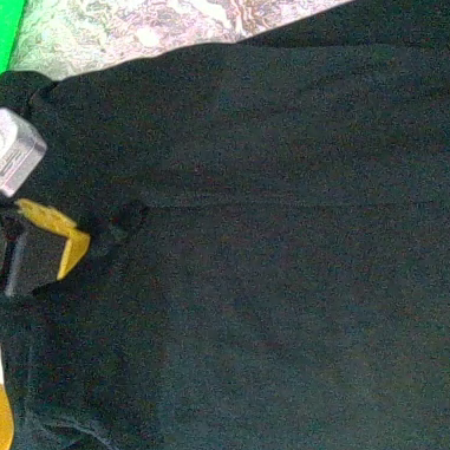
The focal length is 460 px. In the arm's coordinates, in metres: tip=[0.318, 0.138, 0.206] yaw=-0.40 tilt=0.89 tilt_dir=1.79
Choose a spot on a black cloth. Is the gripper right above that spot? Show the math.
Black cloth: at (343, 209)
Going straight down, the gripper lands at: (447, 361)
Error right in the picture ≈ -0.048 m
Error up in the picture ≈ 0.091 m
Picture right, in the arm's axes = (cos(yaw), sin(yaw)) = (cos(-0.40), sin(-0.40)) = (0.921, -0.389)
Picture up, in the arm's axes = (-sin(yaw), cos(yaw)) = (0.389, 0.921)
Move = error right * picture right + error up * picture up = -0.048 * (0.921, -0.389) + 0.091 * (0.389, 0.921) = (-0.009, 0.102) m
Goal = tip + move = (0.318, 0.138) + (-0.009, 0.102) = (0.309, 0.240) m
Distance to move = sqrt((-0.009)^2 + 0.102^2) = 0.102 m
Lined up (within 0.02 m)? 0.102 >= 0.02, so no
